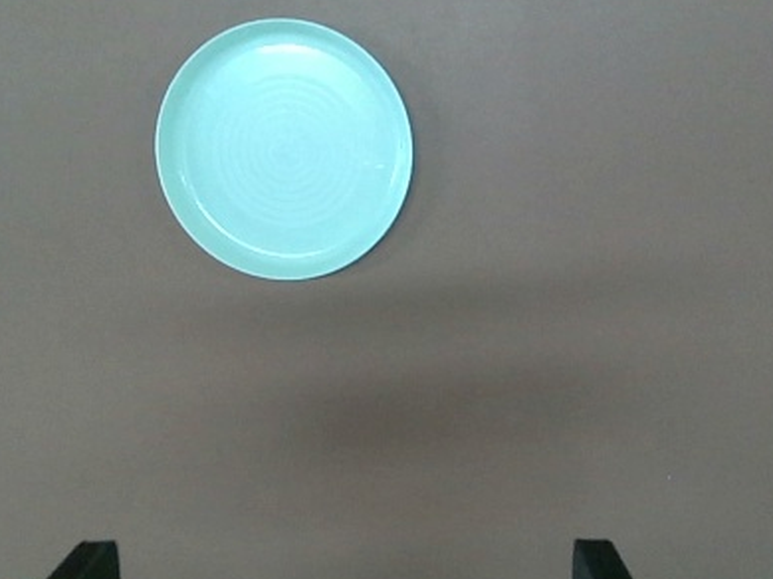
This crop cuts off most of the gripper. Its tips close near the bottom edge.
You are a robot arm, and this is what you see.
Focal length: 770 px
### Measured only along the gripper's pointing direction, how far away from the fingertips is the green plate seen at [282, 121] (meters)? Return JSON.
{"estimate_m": 0.406}

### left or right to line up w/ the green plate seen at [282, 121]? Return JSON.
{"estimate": "left"}

